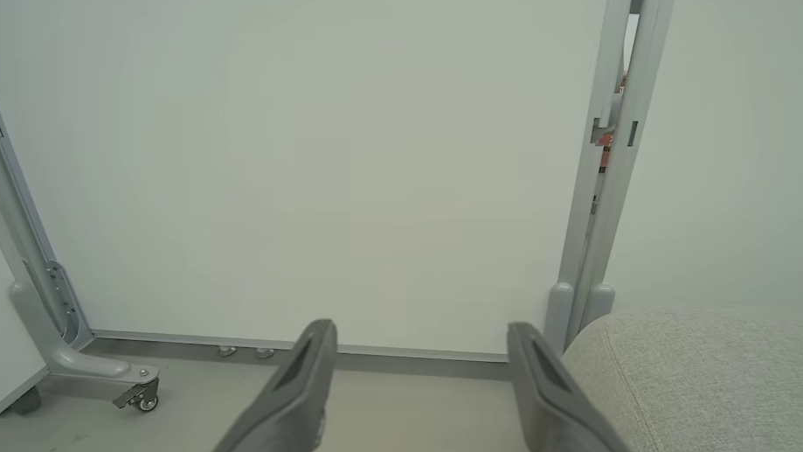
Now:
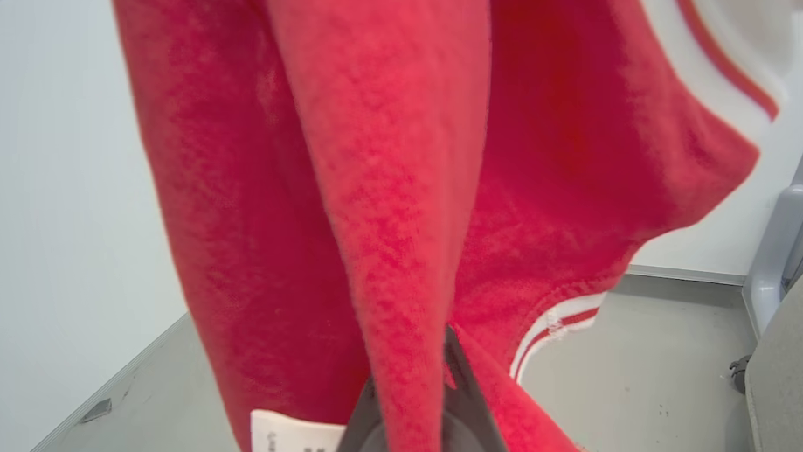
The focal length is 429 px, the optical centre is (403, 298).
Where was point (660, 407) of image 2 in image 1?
out of view
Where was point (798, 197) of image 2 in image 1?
[564, 292]
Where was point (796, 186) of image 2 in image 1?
[561, 284]
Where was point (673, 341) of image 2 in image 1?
[487, 418]
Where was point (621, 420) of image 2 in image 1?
out of view
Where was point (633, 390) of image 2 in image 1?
out of view
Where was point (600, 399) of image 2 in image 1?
out of view
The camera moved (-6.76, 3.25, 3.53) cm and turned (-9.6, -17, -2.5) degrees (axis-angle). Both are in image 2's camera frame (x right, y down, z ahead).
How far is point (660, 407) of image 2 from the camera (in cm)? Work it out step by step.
Same point in image 1: out of view, so can't triangulate
Depth by eye: about 59.0 cm
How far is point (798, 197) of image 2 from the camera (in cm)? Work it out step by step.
Same point in image 1: (564, 292)
Lens distortion: too large to triangulate
Depth by eye: about 56.3 cm
